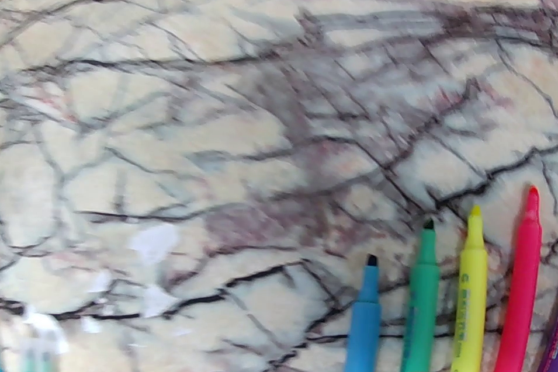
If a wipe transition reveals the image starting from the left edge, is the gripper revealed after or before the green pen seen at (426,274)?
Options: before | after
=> before
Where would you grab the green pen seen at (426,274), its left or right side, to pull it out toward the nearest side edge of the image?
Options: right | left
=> right
